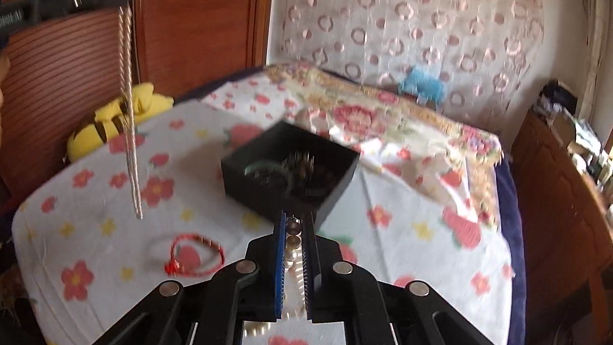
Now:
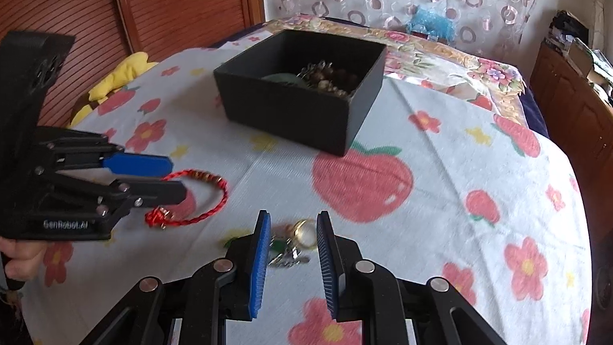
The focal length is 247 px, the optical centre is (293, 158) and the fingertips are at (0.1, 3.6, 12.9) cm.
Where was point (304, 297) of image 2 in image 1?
[269, 334]
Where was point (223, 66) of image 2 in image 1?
[228, 156]
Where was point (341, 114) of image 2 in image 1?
[310, 217]
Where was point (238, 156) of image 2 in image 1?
[232, 229]
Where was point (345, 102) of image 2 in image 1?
[312, 211]
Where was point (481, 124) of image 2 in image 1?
[429, 219]
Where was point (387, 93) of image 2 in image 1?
[355, 186]
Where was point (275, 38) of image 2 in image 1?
[271, 133]
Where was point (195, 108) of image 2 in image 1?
[199, 174]
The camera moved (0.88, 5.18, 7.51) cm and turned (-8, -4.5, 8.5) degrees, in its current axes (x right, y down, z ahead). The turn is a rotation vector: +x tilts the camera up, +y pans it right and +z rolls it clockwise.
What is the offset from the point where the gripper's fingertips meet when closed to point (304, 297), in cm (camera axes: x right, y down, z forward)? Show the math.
In image 1: (269, 334)
Lens distortion: too large to triangulate
Depth: about 12.4 cm
Right of the camera: about 0.6 cm
Down from the camera: about 7.9 cm
From the fingertips = (right, down, depth) - fingertips = (0.6, 7.9, 12.4) - (0.1, 3.6, 12.9) = (0.5, 4.3, -0.5) cm
Would closing now pinch that exact spot? no
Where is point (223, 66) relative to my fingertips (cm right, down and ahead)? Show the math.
In image 1: (228, 156)
Lens distortion: too large to triangulate
Depth: about 20.9 cm
Right of the camera: about -6.4 cm
Down from the camera: about -8.4 cm
From the fingertips = (right, down, depth) - fingertips = (-6.4, -8.4, 20.9) - (0.1, 3.6, 12.9) = (-6.5, -12.0, 8.0) cm
Would closing now pinch that exact spot? no
